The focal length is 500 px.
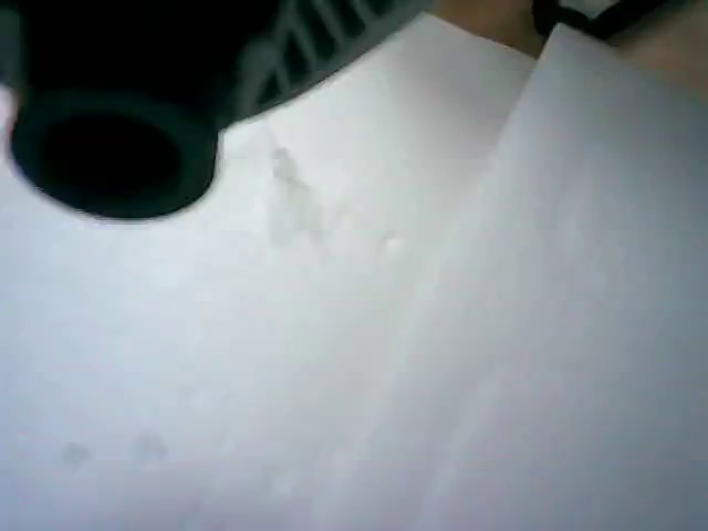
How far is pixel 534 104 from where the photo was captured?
20.5 centimetres

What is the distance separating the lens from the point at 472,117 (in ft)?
0.674

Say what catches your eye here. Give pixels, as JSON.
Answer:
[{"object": "black sleeve", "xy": [112, 156]}]
